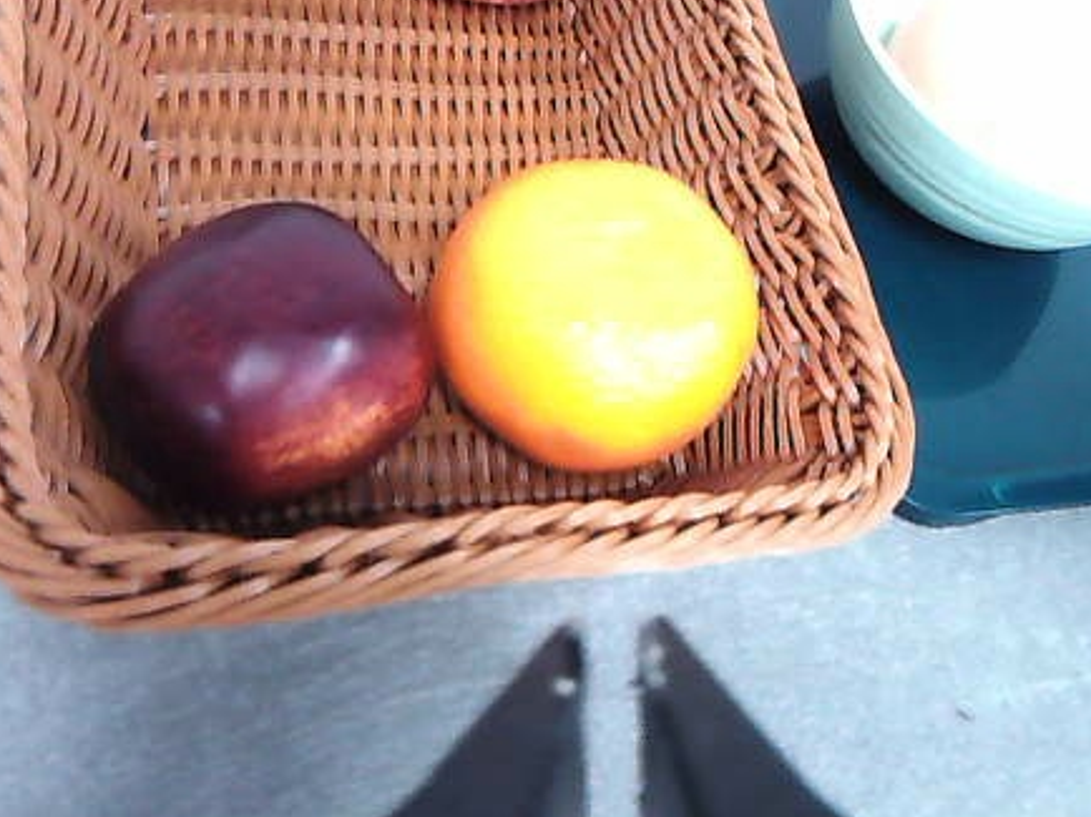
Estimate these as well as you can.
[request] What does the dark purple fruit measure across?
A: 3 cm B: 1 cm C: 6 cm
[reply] C
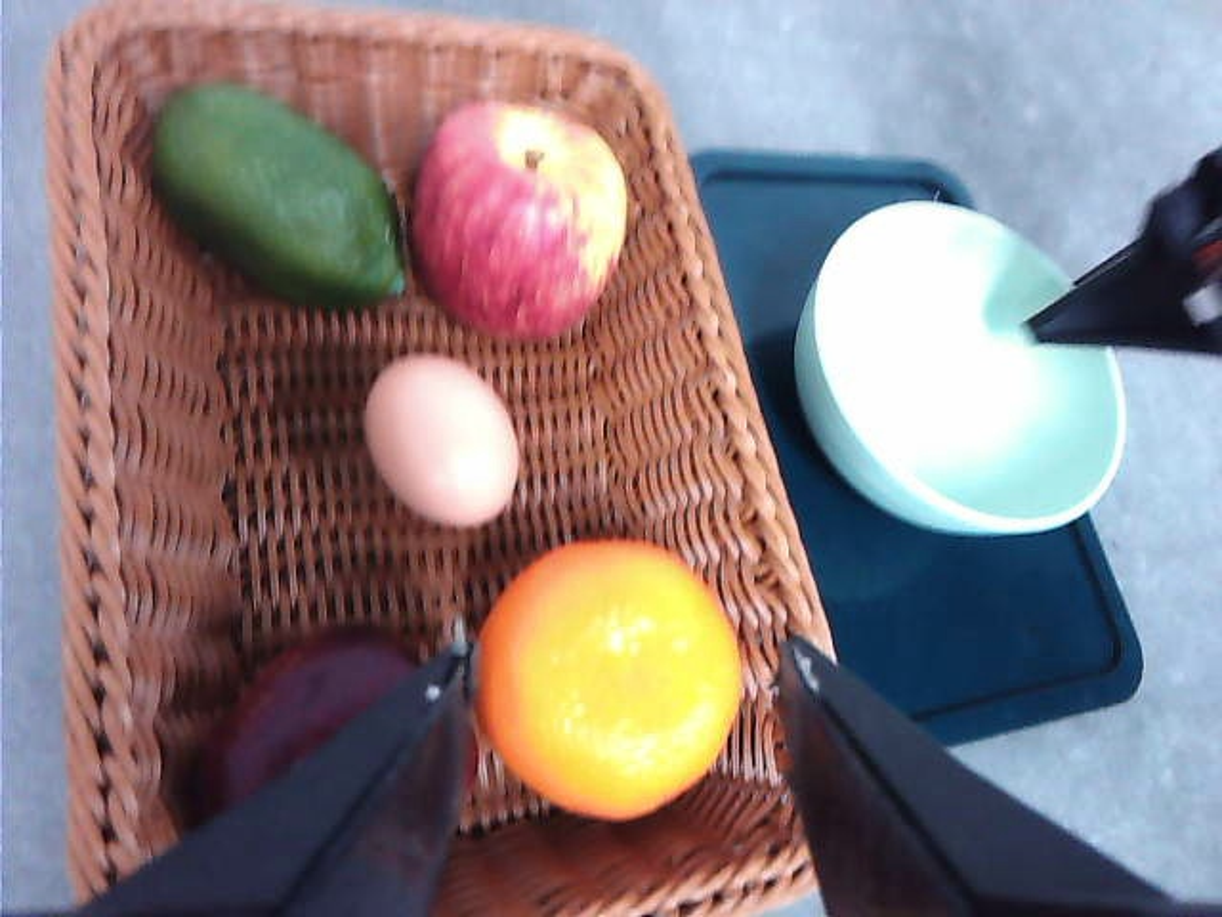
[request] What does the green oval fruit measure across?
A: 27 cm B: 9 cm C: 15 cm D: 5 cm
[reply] D
